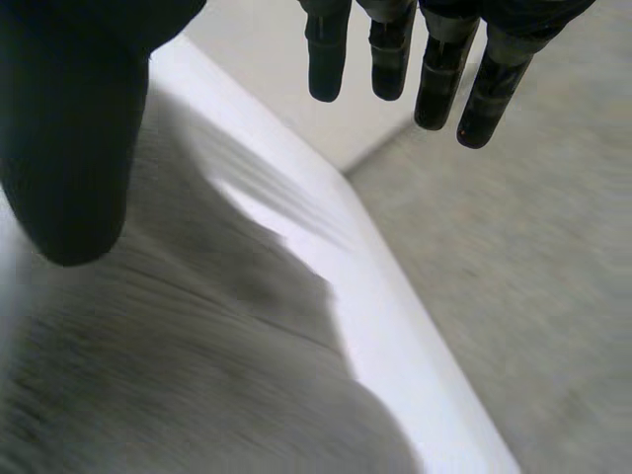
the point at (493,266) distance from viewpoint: 652 mm
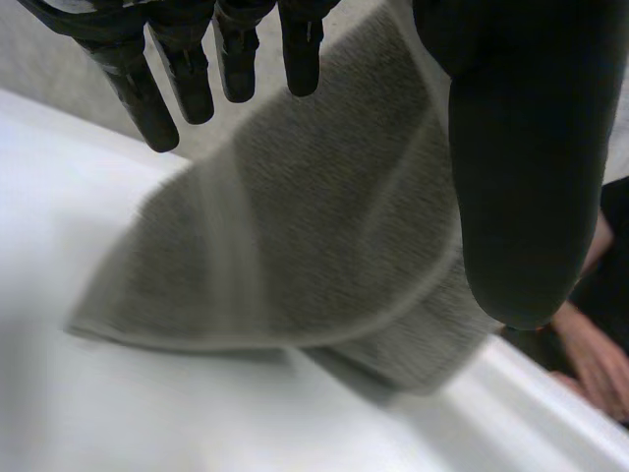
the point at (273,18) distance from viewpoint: 702 mm
